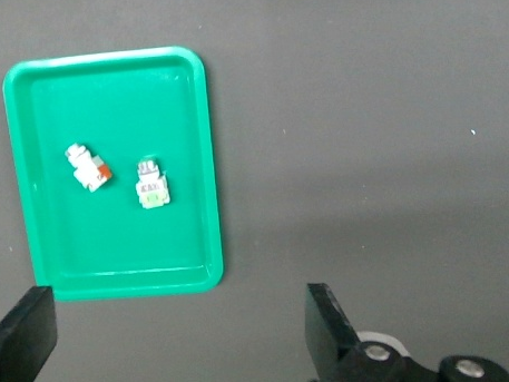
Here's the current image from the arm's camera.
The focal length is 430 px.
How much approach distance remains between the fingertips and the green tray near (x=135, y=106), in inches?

16.8 in

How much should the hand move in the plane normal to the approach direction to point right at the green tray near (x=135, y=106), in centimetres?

left 9.0 cm, up 8.5 cm

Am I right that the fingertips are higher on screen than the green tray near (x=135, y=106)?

no

